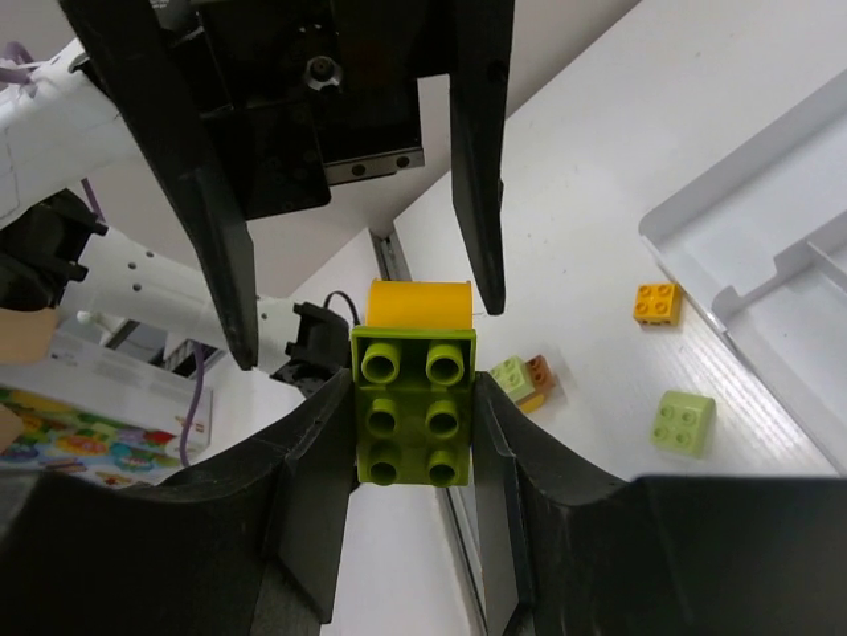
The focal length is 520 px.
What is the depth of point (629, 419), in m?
0.42
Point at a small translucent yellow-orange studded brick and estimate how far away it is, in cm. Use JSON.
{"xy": [657, 301], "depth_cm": 43.4}
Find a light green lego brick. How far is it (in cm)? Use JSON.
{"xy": [686, 414], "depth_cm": 37.6}
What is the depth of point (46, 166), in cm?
30.9
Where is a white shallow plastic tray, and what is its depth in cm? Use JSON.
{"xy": [751, 237], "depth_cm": 42.3}
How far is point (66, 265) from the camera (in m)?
0.40
